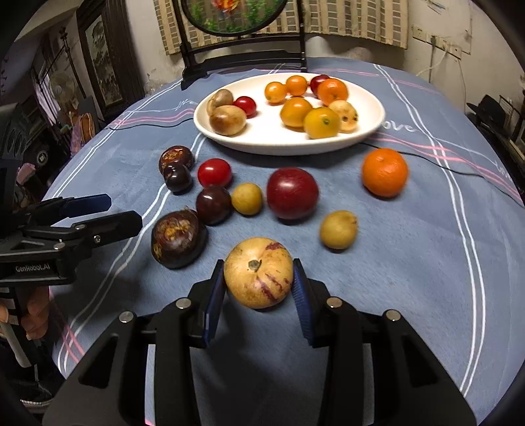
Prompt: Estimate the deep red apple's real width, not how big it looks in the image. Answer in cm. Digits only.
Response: 3.6

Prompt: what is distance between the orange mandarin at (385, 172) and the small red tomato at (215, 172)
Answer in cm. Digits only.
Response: 14.4

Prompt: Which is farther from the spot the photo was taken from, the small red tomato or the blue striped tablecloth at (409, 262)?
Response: small red tomato

